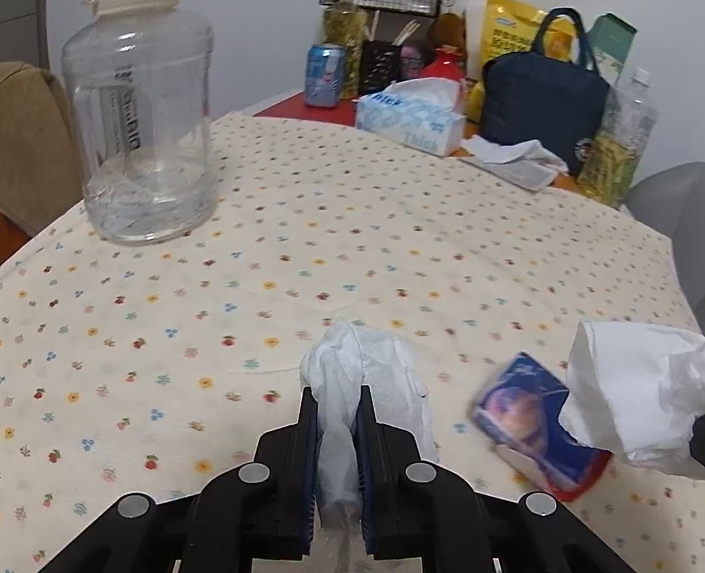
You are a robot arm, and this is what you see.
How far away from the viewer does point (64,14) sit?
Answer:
around 895mm
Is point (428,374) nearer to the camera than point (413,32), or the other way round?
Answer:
point (428,374)
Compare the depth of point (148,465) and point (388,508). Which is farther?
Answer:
point (148,465)
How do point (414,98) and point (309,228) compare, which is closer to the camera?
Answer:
point (309,228)
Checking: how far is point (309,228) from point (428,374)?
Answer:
around 164mm
